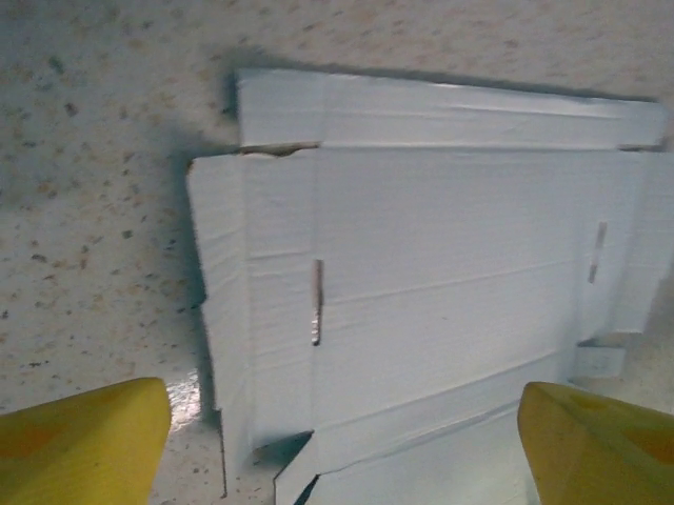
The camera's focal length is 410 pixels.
How far does pixel column 414, row 231 lie from the point of view of this shot?
A: 79 cm
B: 39 cm
C: 9 cm
D: 19 cm
Answer:
D
closer one? pixel column 323, row 245 / the paper box at column 442, row 253
A: the paper box at column 442, row 253
B: pixel column 323, row 245
Answer:
B
What is the depth value of pixel column 571, row 134?
A: 14 cm
B: 22 cm
C: 9 cm
Answer:
B
Camera distance of pixel column 318, row 116?
A: 15 cm
B: 7 cm
Answer:
A
Please compute the straight-line distance between the paper box at column 442, row 253 and pixel column 298, row 101.
A: 5 cm
B: 10 cm
Answer:
B
Is pixel column 262, row 58 nearer than 9.3 cm to the camera or not?
A: No
B: Yes
Answer:
A
For this image, determine the depth of pixel column 238, row 335.
A: 32 cm
B: 63 cm
C: 16 cm
D: 8 cm
Answer:
C
Work out how far pixel column 298, row 101 is from the camera's viewpoint.
A: 93 cm
B: 27 cm
C: 15 cm
D: 50 cm
Answer:
C
